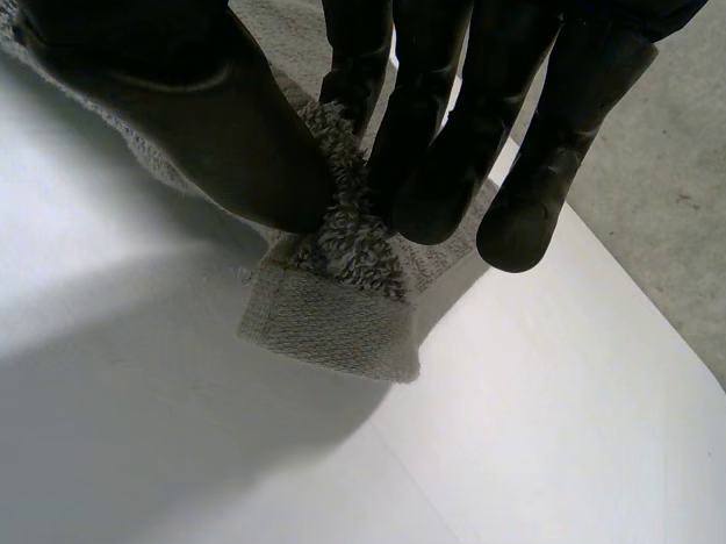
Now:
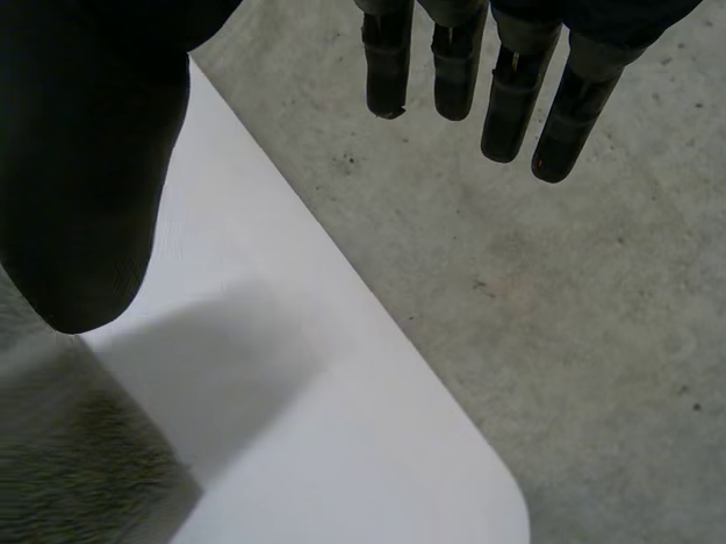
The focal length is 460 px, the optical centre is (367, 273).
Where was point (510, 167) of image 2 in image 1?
[722, 83]
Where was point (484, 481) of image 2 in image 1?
[691, 368]
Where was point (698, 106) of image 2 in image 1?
out of view
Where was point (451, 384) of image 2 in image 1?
[650, 291]
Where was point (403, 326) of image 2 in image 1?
[604, 240]
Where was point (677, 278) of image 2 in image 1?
out of view
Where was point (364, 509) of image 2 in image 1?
[616, 348]
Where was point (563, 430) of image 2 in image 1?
out of view
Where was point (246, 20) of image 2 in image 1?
out of view
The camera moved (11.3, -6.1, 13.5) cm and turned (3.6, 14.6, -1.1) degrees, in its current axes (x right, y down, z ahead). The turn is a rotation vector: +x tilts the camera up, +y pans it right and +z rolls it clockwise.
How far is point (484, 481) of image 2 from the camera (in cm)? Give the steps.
Same point in image 1: (691, 368)
Lens distortion: small
Without the rotation = (691, 368) rotated by (-3.6, -14.6, 1.1) degrees = (541, 389)
Disparity in y = 389 - 481 = -92 px
Pixels from centre = 389 - 273 = 116 px
Depth = (focal length * move down - pixels from centre * move ahead) / disparity = (460 * (-6.1) - 116 * 13.5) / (-92) = (-2806 - 1566) / (-92) = -4372 / (-92) = 47.5 cm
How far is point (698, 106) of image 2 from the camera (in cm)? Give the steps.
Same point in image 1: out of view, so can't triangulate
Depth ≈ 41.0 cm
